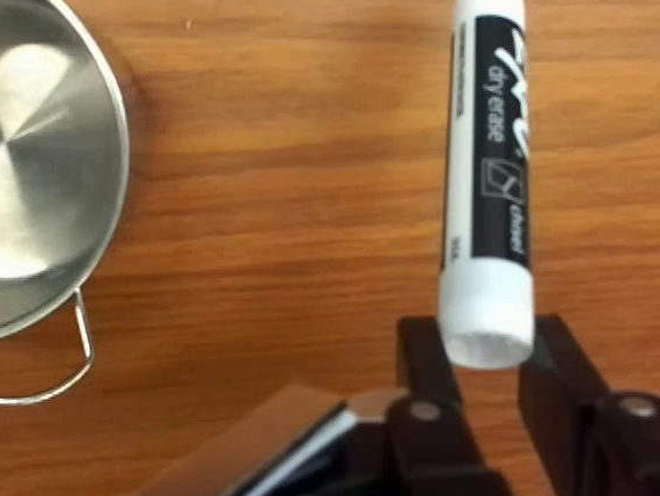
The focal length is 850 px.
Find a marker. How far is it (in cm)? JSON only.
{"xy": [486, 289], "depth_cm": 16.0}
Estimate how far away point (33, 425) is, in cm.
29.1
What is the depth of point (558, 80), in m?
0.29
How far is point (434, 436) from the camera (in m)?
0.12
